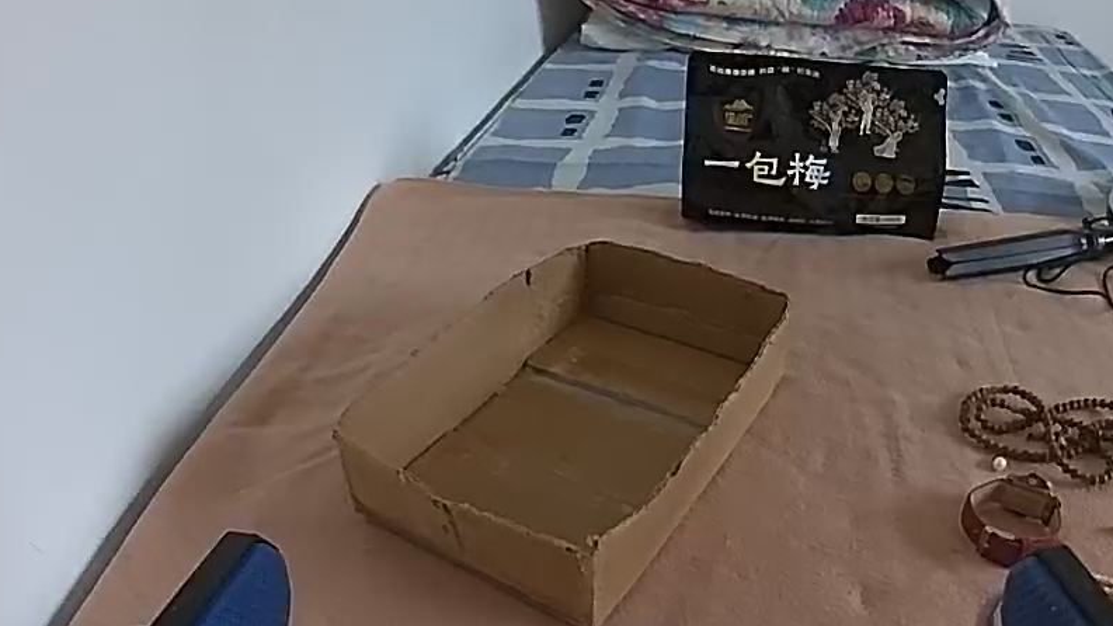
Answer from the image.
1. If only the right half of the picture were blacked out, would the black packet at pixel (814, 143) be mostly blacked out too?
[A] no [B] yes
[B]
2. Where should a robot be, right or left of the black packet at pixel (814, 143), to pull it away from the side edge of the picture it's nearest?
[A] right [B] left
[B]
